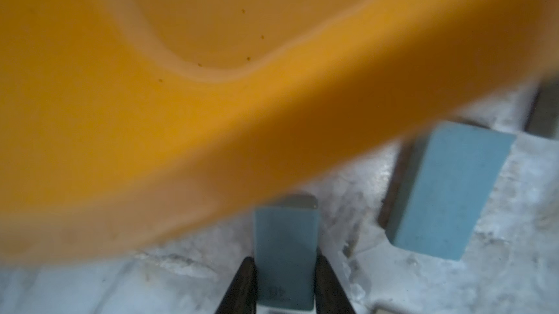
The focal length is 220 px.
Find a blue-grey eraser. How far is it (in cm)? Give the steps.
Position in the image: (458, 157)
Edges: (425, 254), (470, 125)
Apparent size = √((470 - 425)² + (254 - 125)²) = 137 px
Physical size ≈ 4.3 cm
Distance from the camera = focal length · physical size / apparent size = 220 · 4.3 / 137 = 6.9 cm
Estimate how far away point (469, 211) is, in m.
0.072
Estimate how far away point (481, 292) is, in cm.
8.9
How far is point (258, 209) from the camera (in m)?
0.082
